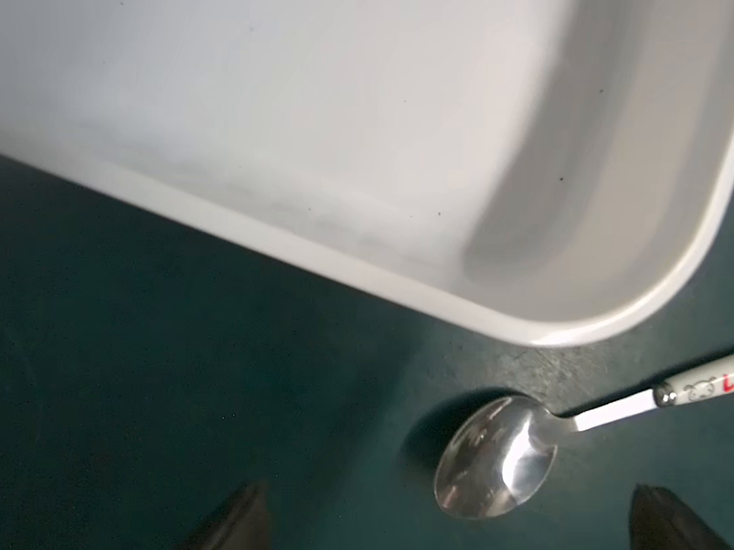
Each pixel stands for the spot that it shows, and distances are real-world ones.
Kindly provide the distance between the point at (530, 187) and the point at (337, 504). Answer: 5.0 inches
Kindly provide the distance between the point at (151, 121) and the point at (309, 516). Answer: 5.3 inches
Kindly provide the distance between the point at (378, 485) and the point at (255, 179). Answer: 4.3 inches
